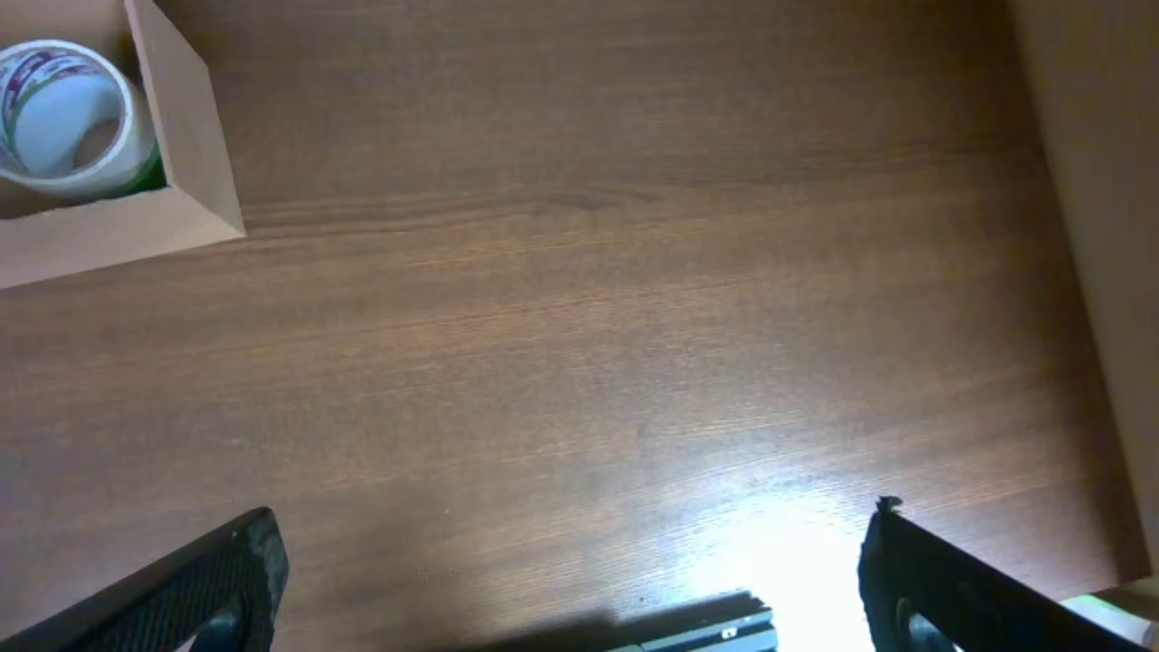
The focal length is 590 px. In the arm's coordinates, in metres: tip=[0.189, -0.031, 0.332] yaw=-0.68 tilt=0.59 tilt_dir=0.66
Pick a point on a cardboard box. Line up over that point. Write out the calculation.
Cardboard box: at (62, 241)
Where the gripper would land: (503, 436)
Offset right in the picture ≈ -0.269 m
Offset up in the picture ≈ 0.117 m
Picture right, in the arm's axes = (cos(yaw), sin(yaw)) = (cos(-0.68), sin(-0.68)) = (0.778, -0.629)
Picture up, in the arm's axes = (-sin(yaw), cos(yaw)) = (0.629, 0.778)
Move = offset right · picture right + offset up · picture up = -0.269 · (0.778, -0.629) + 0.117 · (0.629, 0.778) = (-0.136, 0.260) m
New position = tip + move = (0.189, -0.031) + (-0.136, 0.260) = (0.053, 0.229) m
Distance to move = √((-0.136)² + 0.260²) = 0.293 m
Lined up before moving (within 0.02 m)? 0.293 ≥ 0.02, so no
